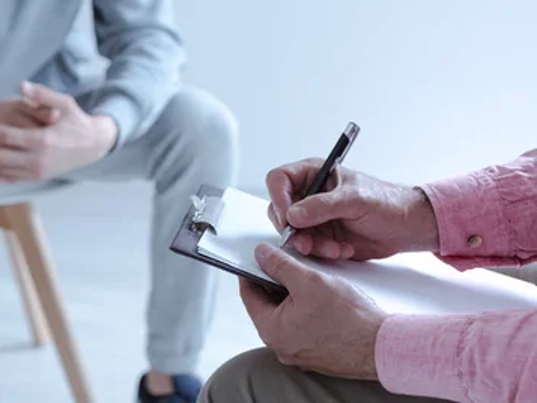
Estimate the camera's range to the clipboard located at column 381, row 278.
Around 118 centimeters
What is the distance between the camera and the black pen located at column 328, row 169?
Around 123 centimeters
pixel column 62, row 54 vs pixel column 315, row 250, which is further away
Pixel column 62, row 54
For my depth test, please say which of pixel column 280, row 217 and pixel column 160, row 65 is the farther object.
Pixel column 160, row 65
What distance separates pixel column 315, row 250 from pixel column 280, row 217?
Around 4 centimeters
